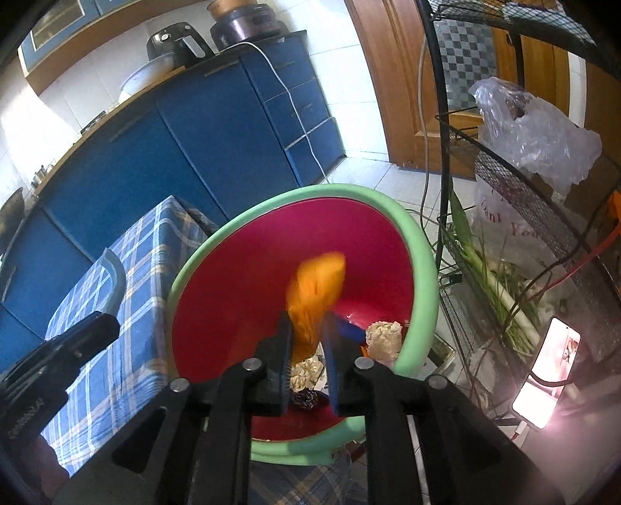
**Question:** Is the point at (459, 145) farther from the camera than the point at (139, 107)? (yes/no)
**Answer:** No.

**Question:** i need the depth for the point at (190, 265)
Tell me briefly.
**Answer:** Looks like 24.2cm.

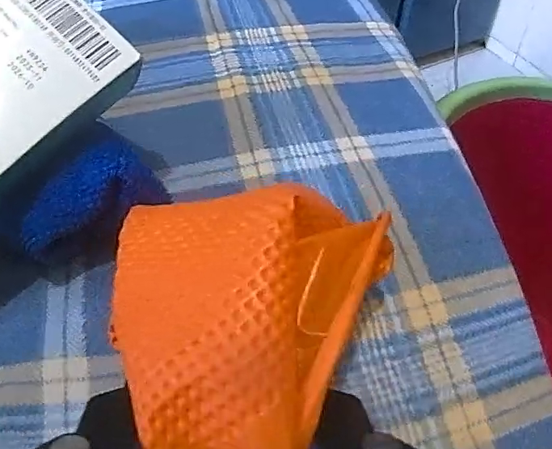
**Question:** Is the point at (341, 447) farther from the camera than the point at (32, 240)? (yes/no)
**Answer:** No.

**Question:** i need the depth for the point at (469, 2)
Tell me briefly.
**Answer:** Looks like 112.8cm.

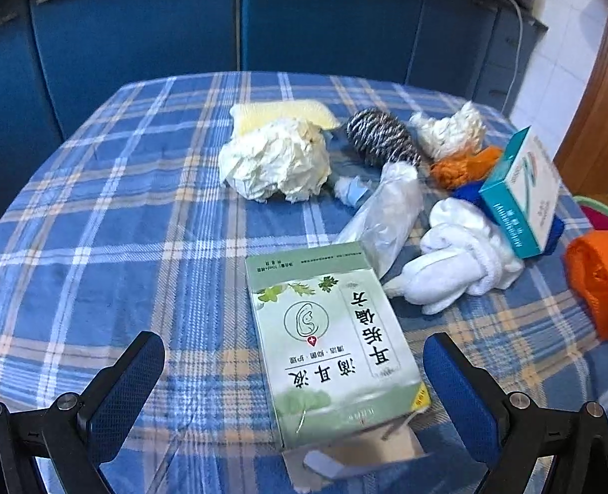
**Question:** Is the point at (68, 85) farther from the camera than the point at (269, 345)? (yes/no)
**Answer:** Yes.

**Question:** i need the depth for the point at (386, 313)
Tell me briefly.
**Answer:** Looks like 12.2cm.

